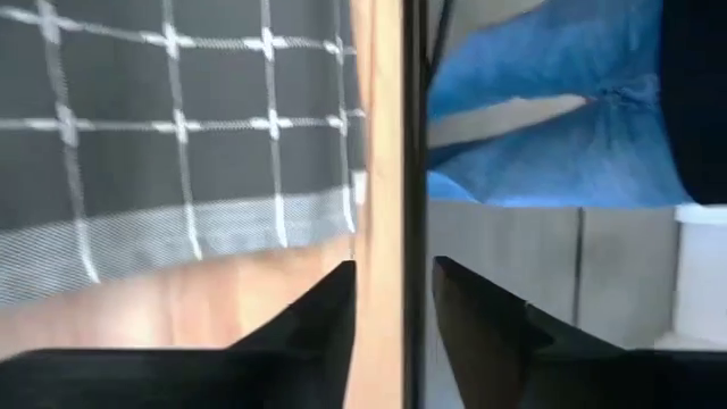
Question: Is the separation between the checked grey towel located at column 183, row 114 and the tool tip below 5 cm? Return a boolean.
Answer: False

